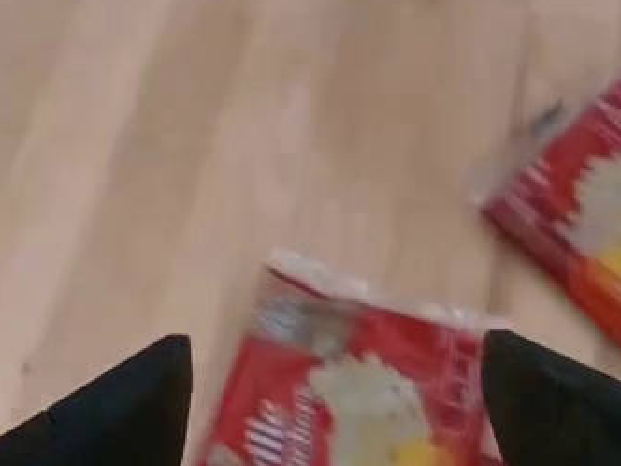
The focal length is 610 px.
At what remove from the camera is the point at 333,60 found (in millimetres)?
313

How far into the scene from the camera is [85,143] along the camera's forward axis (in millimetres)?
295

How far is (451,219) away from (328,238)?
5.7cm

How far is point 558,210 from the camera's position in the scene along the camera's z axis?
0.266 meters

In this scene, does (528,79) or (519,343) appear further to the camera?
(528,79)

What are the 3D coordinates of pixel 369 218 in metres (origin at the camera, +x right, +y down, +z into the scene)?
(0.027, -0.007, 0.280)

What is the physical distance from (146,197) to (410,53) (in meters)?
0.151

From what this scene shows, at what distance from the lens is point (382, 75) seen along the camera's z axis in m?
0.309

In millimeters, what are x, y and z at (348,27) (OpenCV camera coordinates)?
(20, -107, 320)

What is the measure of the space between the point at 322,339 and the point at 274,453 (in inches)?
1.92

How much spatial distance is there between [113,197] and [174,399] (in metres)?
0.210

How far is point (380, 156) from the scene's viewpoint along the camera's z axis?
11.50 inches

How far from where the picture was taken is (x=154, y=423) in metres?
0.082

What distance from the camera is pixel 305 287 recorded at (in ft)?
0.868

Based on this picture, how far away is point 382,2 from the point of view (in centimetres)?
32.6

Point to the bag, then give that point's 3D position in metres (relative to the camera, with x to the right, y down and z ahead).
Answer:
(337,459), at (0.010, 0.086, 0.228)

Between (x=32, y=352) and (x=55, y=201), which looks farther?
(x=55, y=201)

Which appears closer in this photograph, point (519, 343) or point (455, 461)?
point (519, 343)
